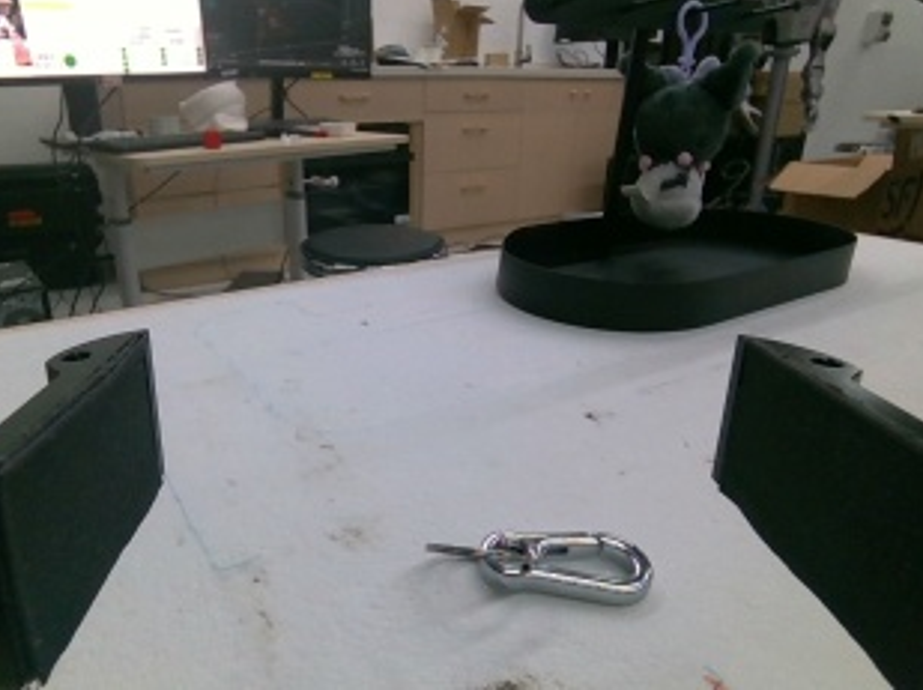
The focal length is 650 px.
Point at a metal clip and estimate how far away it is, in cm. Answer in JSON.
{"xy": [521, 557], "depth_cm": 18.9}
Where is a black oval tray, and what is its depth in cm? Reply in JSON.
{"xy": [613, 294], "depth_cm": 36.8}
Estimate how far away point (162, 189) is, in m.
2.415
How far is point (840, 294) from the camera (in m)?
0.437
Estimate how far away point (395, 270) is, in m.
0.495
